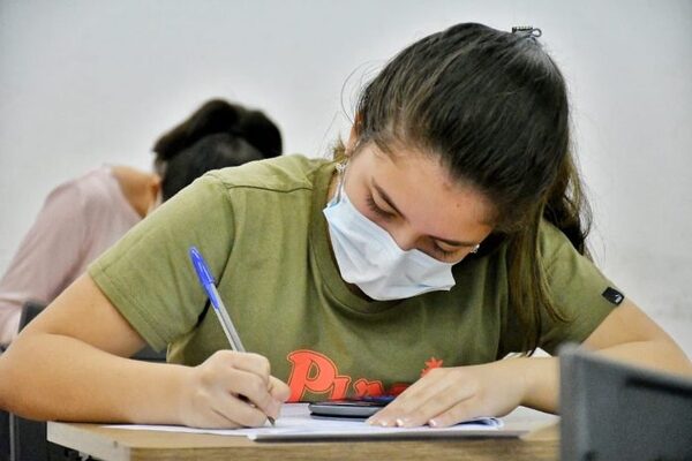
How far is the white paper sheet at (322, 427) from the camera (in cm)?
255.7
